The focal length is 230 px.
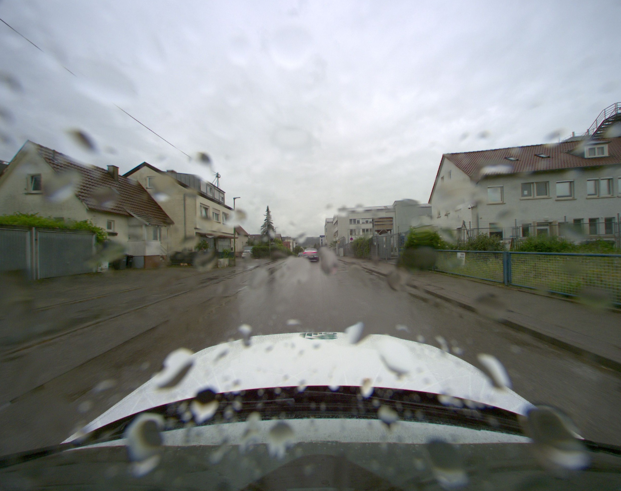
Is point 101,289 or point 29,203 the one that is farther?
point 29,203

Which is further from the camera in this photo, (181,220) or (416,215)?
(416,215)

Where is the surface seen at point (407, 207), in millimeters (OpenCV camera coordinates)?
(27472, -10734, 68596)

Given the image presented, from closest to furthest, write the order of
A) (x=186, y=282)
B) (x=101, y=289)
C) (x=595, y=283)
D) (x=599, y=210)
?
(x=595, y=283), (x=101, y=289), (x=186, y=282), (x=599, y=210)

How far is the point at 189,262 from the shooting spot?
62.4 ft

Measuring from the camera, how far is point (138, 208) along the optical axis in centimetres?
1784

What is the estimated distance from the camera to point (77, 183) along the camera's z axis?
45.3ft

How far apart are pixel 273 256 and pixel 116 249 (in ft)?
107

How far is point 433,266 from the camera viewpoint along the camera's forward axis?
1149 cm

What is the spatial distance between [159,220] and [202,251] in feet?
13.9

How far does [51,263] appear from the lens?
1103cm

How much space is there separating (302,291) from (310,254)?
18333mm

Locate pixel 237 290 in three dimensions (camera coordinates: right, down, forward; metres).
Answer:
(-2.89, 1.72, 8.69)

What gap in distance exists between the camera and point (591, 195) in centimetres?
2194

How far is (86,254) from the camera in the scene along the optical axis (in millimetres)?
12792

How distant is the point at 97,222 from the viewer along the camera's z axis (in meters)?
14.1

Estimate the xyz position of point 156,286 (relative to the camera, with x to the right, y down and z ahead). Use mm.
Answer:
(-6791, 1765, 9932)

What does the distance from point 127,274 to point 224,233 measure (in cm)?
1625

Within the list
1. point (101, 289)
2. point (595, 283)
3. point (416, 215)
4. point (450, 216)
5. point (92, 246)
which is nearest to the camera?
point (595, 283)

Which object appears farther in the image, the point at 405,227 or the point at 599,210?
the point at 405,227

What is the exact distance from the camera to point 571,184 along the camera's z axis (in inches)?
738

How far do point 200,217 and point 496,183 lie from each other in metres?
26.5

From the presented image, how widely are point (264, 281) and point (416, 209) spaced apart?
66.9 meters
